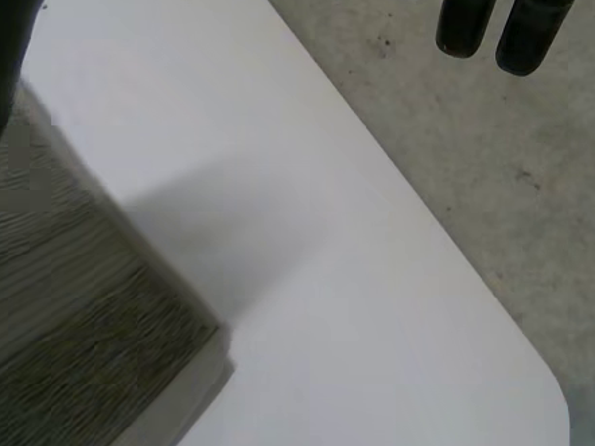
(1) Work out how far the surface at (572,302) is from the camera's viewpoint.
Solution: 573 millimeters
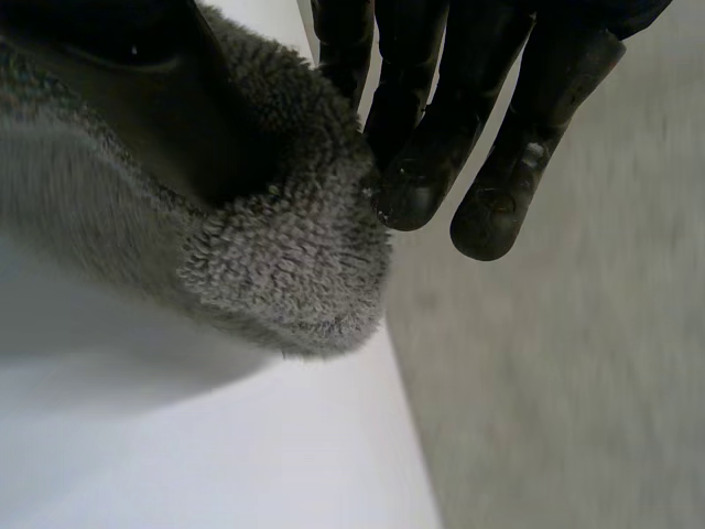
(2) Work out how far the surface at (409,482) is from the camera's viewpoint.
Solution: 570 millimeters
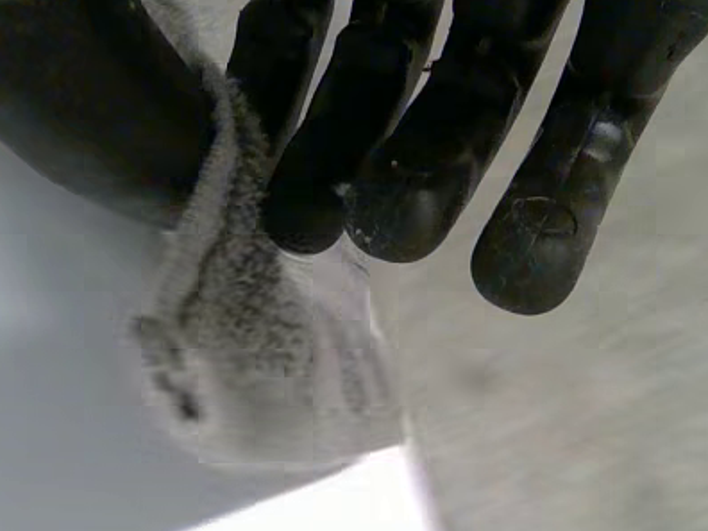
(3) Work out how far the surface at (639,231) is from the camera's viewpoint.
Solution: 549 millimeters
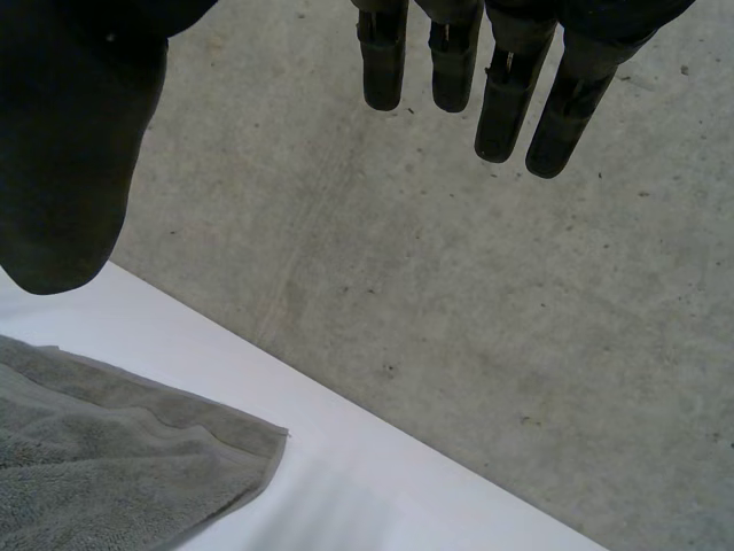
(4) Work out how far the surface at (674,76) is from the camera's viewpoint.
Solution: 546 millimeters
